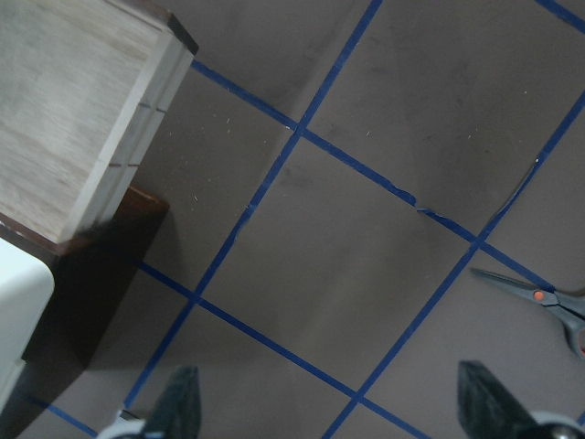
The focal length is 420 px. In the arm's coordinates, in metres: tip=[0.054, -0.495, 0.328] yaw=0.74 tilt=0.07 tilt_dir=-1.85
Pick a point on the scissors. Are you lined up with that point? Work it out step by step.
Scissors: pixel (568, 306)
Where the gripper would land: (323, 230)
Gap right in the image ≈ 0.273 m
Gap up in the image ≈ -0.090 m
Image right, in the arm's axes = (cos(yaw), sin(yaw)) = (cos(0.74), sin(0.74)) = (0.738, 0.674)
Image up, in the arm's axes = (-sin(yaw), cos(yaw)) = (-0.674, 0.738)
Move = gap right × image right + gap up × image up = 0.273 × (0.738, 0.674) + (-0.090) × (-0.674, 0.738) = (0.262, 0.118) m
Target = tip + move = (0.054, -0.495) + (0.262, 0.118) = (0.316, -0.377) m
Length of the move = √(0.262² + 0.118²) = 0.287 m
Lined up (within 0.02 m)? 0.287 ≥ 0.02, so no
